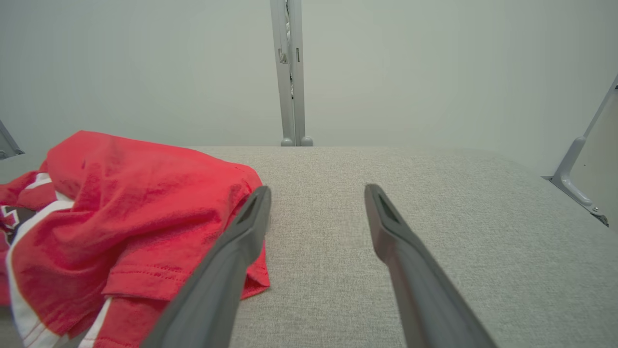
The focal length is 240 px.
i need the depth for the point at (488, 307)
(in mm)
185
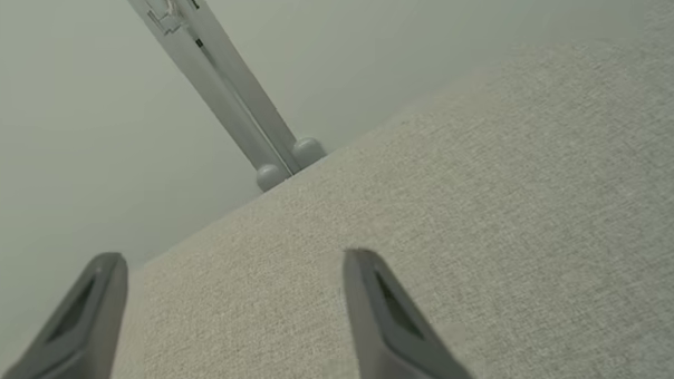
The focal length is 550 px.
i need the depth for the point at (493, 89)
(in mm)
393
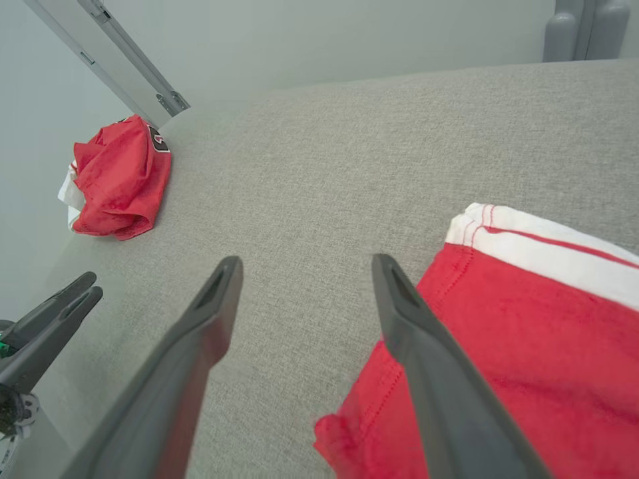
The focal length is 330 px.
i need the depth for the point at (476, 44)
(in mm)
551
